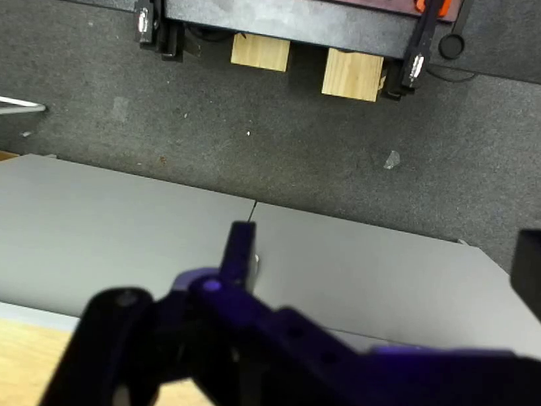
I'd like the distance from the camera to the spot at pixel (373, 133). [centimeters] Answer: About 136.3 cm
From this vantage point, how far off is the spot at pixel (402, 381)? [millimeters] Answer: About 85 mm
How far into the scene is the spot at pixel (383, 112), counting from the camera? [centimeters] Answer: About 135.0 cm
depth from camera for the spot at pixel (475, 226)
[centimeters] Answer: About 140.5 cm
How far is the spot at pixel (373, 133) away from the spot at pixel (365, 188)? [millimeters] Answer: About 159 mm
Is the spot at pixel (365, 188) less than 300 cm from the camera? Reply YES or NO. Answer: YES
